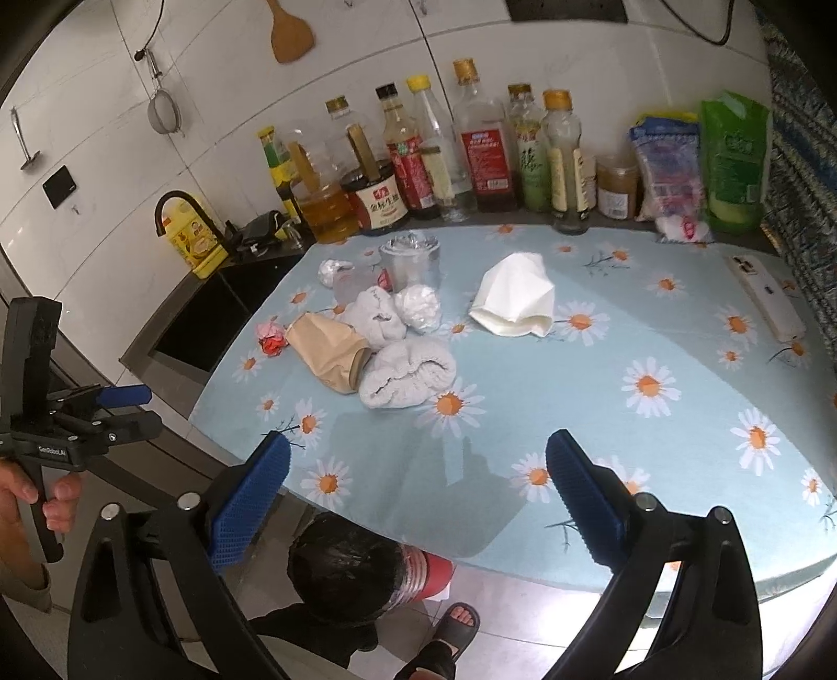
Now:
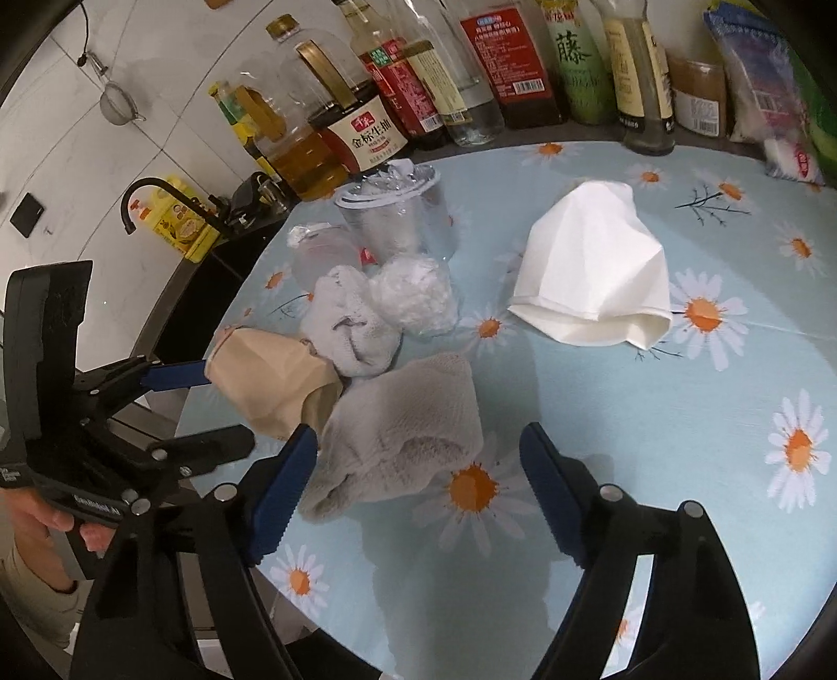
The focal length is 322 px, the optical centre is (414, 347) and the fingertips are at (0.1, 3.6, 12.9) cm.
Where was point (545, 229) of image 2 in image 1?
[491, 275]
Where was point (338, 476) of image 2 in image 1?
[384, 380]
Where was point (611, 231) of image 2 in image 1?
[525, 278]
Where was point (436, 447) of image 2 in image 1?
[436, 367]
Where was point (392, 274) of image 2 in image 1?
[411, 291]
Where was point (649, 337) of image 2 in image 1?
[544, 330]
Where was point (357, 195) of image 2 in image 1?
[393, 247]
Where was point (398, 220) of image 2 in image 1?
[413, 265]
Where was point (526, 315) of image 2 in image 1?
[478, 318]
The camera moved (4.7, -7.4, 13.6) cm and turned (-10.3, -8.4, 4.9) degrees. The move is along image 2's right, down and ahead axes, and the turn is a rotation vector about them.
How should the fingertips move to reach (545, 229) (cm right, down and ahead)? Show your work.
Match in image 1: (491, 275)
Lens distortion: too large to triangulate
Estimated depth ≈ 13.4 cm
Right of the camera ≈ 6.1 cm
Down from the camera ≈ -5.5 cm
Offset = (right, down, depth) - fingertips = (6.1, -5.5, 13.4) - (0.1, 3.6, 12.9) = (6.0, -9.1, 0.5) cm
Would the fingertips close on that exact spot? no
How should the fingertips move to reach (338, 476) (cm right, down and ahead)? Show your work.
Match in image 1: (384, 380)
Lens distortion: small
With the camera's turn undone = (384, 380) rotated by (10.3, 8.4, -4.9) degrees = (432, 322)
Disparity in y = 322 - 476 = -154 px
Pixels from centre = 322 - 347 = -25 px
Depth = (focal length × move down - pixels from centre × move ahead) / disparity = (322 × (-7.4) - (-25) × 13.6) / (-154) = (-2382.8 - (-340)) / (-154) = -2042.8 / (-154) = 13.3 cm
Right of the camera ≈ -3.4 cm
Down from the camera ≈ 5.8 cm
Offset = (right, down, depth) - fingertips = (-3.4, 5.8, 13.3) - (0.1, 3.6, 12.9) = (-3.5, 2.2, 0.4) cm
Would the fingertips close on that exact spot? no
